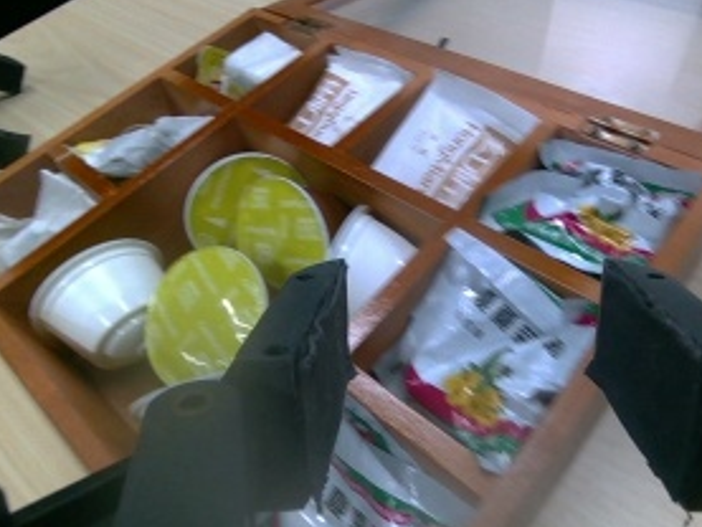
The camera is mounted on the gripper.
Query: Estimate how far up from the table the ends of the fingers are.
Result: ~3.9 in
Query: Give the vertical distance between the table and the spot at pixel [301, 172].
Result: ~1.5 in
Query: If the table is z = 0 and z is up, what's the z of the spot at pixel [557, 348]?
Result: ~1.8 in
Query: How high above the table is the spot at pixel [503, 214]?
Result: ~1.8 in
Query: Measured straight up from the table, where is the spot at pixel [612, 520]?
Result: ~0.0 in
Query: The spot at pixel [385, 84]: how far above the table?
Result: ~1.8 in
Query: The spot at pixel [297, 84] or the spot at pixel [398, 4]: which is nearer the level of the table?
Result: the spot at pixel [398, 4]
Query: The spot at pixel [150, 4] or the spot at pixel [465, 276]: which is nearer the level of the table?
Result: the spot at pixel [150, 4]
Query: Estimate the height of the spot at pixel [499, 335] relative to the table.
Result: ~1.6 in
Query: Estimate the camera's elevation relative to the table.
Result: ~7.6 in
